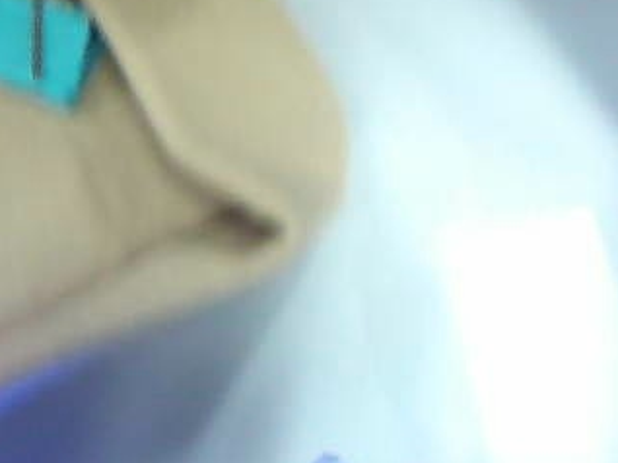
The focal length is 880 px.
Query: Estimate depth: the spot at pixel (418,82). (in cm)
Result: The depth is 19.9 cm.
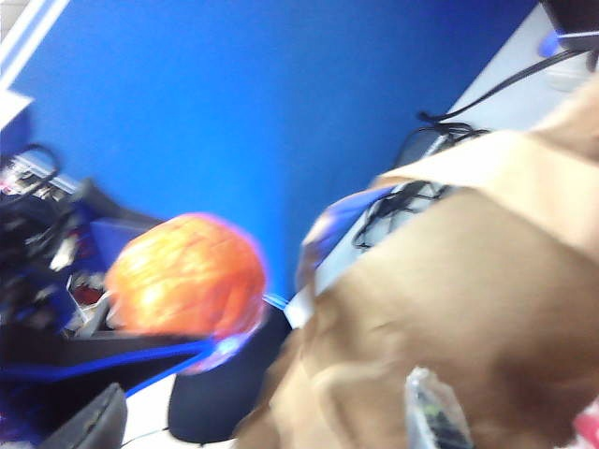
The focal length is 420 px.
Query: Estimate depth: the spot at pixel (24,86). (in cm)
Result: The depth is 42.4 cm.
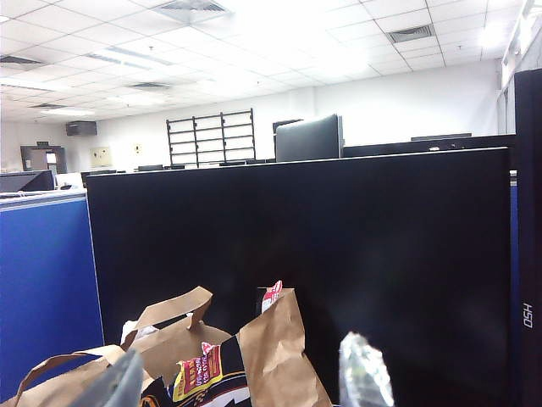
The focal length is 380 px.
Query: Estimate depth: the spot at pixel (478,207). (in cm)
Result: The depth is 49.0 cm.
